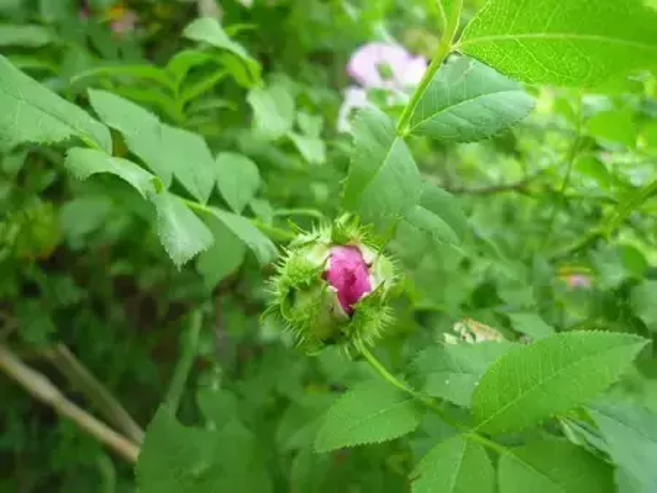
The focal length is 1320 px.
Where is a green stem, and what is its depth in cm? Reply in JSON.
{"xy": [184, 362], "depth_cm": 50.9}
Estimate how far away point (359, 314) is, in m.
0.317
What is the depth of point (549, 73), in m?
0.292
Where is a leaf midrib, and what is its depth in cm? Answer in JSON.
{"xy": [545, 382], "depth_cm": 29.6}
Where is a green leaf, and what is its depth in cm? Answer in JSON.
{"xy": [549, 378], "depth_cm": 29.6}
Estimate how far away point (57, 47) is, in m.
0.413
